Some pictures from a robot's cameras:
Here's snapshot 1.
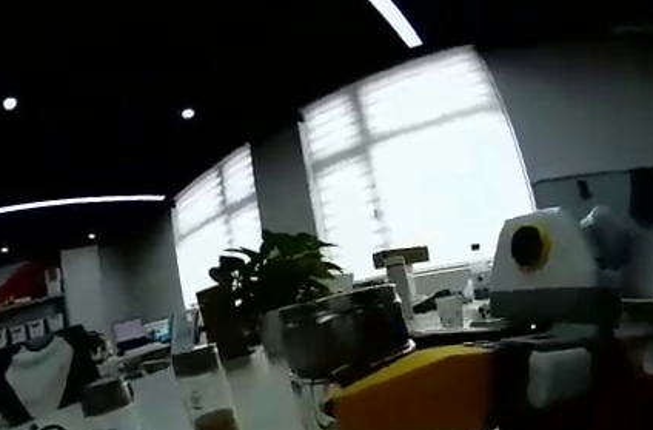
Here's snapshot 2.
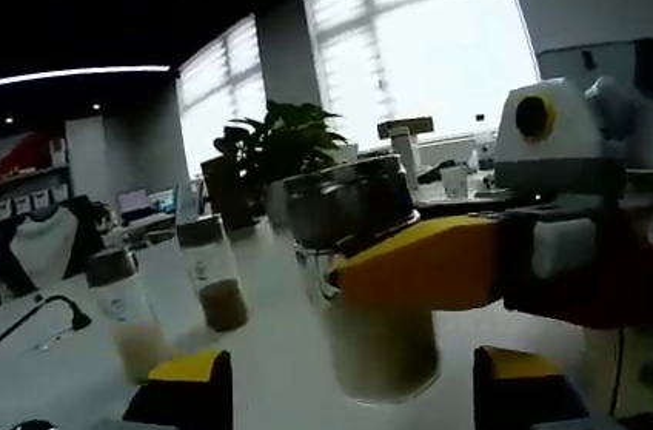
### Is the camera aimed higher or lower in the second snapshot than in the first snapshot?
lower

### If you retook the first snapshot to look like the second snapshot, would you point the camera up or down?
down

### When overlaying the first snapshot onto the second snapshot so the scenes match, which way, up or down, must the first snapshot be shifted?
up

